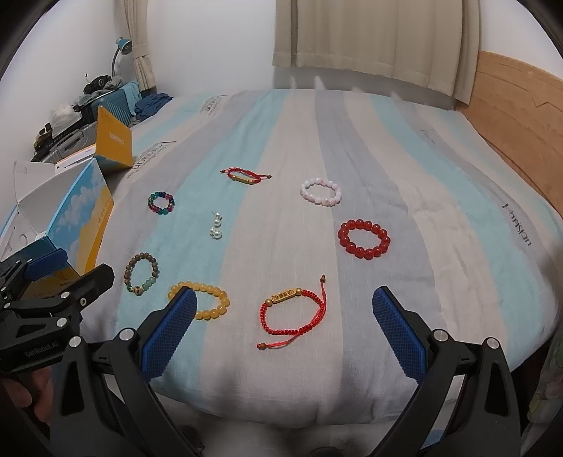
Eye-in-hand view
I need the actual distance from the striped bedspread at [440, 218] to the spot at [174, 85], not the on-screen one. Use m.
1.570
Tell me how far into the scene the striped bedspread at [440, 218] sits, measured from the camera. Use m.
0.333
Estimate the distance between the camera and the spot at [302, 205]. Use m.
0.355
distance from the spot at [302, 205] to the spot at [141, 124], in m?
1.110
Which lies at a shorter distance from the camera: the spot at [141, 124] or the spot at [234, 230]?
spot at [234, 230]
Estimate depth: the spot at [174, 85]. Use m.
1.055
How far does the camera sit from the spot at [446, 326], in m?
0.197
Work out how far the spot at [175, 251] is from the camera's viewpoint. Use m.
0.284
